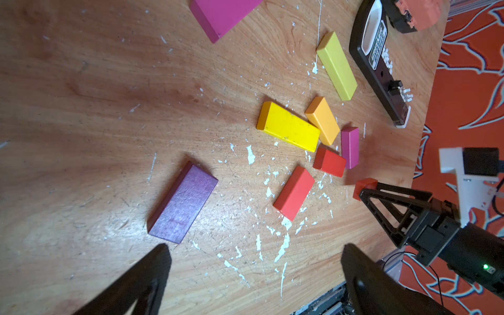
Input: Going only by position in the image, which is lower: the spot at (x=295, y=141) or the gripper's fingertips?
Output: the gripper's fingertips
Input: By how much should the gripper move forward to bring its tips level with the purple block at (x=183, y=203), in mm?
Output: 49 millimetres
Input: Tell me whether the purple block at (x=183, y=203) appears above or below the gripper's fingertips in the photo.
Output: above
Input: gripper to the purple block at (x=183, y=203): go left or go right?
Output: left
